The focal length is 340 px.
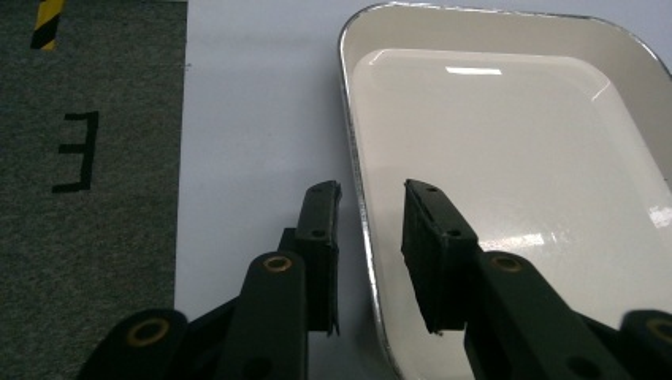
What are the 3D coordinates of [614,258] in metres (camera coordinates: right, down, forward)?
(0.105, 0.026, 0.128)

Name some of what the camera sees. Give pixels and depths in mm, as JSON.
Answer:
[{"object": "white enamel tray", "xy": [507, 159], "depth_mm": 140}]

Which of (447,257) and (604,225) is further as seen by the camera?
(604,225)

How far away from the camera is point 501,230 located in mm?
126

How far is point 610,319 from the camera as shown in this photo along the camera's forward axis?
0.384ft

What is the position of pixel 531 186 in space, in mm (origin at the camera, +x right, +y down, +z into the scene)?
(79, -1, 137)

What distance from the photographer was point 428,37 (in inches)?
6.06

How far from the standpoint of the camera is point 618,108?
0.533 ft

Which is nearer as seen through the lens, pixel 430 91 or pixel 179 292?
pixel 179 292

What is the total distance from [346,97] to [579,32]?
127 mm

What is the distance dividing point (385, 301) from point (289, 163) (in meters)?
0.057

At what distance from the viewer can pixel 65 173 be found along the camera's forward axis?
0.724 m

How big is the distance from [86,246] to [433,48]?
0.766m

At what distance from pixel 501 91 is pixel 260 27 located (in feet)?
0.362

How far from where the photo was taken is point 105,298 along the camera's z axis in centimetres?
64.1

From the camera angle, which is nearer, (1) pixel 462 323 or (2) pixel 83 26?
(1) pixel 462 323

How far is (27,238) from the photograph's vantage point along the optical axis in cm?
66.1

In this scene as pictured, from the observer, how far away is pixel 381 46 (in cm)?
15.1
